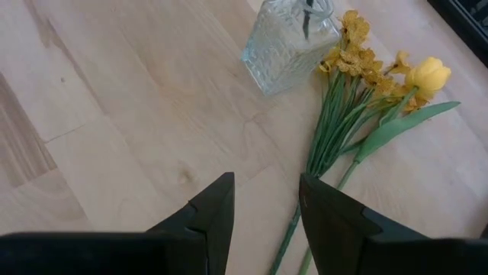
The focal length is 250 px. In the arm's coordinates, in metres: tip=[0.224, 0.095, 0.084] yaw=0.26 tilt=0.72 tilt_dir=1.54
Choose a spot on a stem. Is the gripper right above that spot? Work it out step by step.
Stem: pixel (293, 222)
Going straight down, the gripper lands at: (227, 199)
Error right in the picture ~ 0.058 m
Error up in the picture ~ -0.019 m
Picture right, in the arm's axes = (cos(yaw), sin(yaw)) = (cos(0.26), sin(0.26)) = (0.966, 0.257)
Picture up, in the arm's axes = (-sin(yaw), cos(yaw)) = (-0.257, 0.966)
Move = error right * picture right + error up * picture up = 0.058 * (0.966, 0.257) + (-0.019) * (-0.257, 0.966) = (0.061, -0.003) m
Target = tip + move = (0.224, 0.095) + (0.061, -0.003) = (0.285, 0.092) m
Length of the move = sqrt(0.061**2 + (-0.003)**2) = 0.061 m
Lined up (within 0.02 m)? 0.061 >= 0.02, so no
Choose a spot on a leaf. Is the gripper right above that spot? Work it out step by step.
Leaf: pixel (399, 125)
Going straight down, the gripper lands at: (227, 199)
Error right in the picture ~ 0.169 m
Error up in the picture ~ 0.074 m
Picture right, in the arm's axes = (cos(yaw), sin(yaw)) = (cos(0.26), sin(0.26)) = (0.966, 0.257)
Picture up, in the arm's axes = (-sin(yaw), cos(yaw)) = (-0.257, 0.966)
Move = error right * picture right + error up * picture up = 0.169 * (0.966, 0.257) + 0.074 * (-0.257, 0.966) = (0.144, 0.115) m
Target = tip + move = (0.224, 0.095) + (0.144, 0.115) = (0.368, 0.210) m
Length of the move = sqrt(0.144**2 + 0.115**2) = 0.184 m
Lined up (within 0.02 m)? 0.184 >= 0.02, so no
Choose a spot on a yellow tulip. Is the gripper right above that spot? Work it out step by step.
Yellow tulip: pixel (428, 76)
Going straight down, the gripper lands at: (227, 199)
Error right in the picture ~ 0.214 m
Error up in the picture ~ 0.133 m
Picture right, in the arm's axes = (cos(yaw), sin(yaw)) = (cos(0.26), sin(0.26)) = (0.966, 0.257)
Picture up, in the arm's axes = (-sin(yaw), cos(yaw)) = (-0.257, 0.966)
Move = error right * picture right + error up * picture up = 0.214 * (0.966, 0.257) + 0.133 * (-0.257, 0.966) = (0.173, 0.183) m
Target = tip + move = (0.224, 0.095) + (0.173, 0.183) = (0.397, 0.278) m
Length of the move = sqrt(0.173**2 + 0.183**2) = 0.252 m
Lined up (within 0.02 m)? 0.252 >= 0.02, so no
